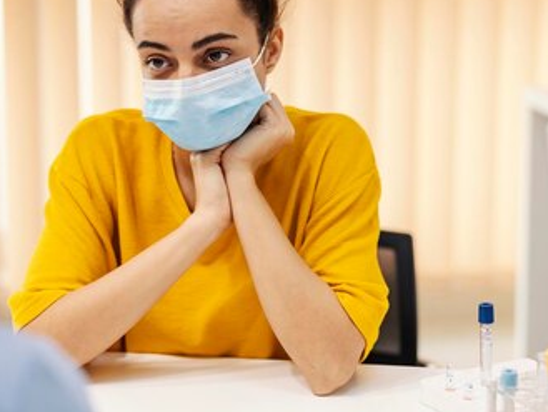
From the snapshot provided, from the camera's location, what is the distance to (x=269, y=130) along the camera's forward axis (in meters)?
1.75

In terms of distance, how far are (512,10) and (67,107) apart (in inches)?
48.4

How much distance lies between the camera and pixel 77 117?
3.35 metres

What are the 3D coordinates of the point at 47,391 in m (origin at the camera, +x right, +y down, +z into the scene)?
(-0.13, 0.10, 0.74)

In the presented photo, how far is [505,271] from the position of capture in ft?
12.1

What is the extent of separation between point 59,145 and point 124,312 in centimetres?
181

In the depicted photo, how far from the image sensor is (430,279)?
364cm

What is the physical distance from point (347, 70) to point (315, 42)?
0.13m

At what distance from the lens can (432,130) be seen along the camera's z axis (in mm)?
3532

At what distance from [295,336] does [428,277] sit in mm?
2080

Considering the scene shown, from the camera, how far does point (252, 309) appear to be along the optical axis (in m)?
1.76

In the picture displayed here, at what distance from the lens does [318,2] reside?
3372 millimetres

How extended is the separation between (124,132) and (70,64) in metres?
1.52

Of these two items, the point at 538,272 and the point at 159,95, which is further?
the point at 538,272

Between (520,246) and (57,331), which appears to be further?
(520,246)

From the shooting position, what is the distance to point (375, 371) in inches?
64.7

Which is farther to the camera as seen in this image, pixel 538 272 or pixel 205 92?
pixel 538 272

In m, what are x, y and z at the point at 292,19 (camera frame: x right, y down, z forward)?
(0.05, -0.49, 3.37)

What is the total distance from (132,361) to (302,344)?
0.80ft

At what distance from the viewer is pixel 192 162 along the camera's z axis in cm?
176

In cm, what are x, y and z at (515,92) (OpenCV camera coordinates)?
(67, -31, 356)
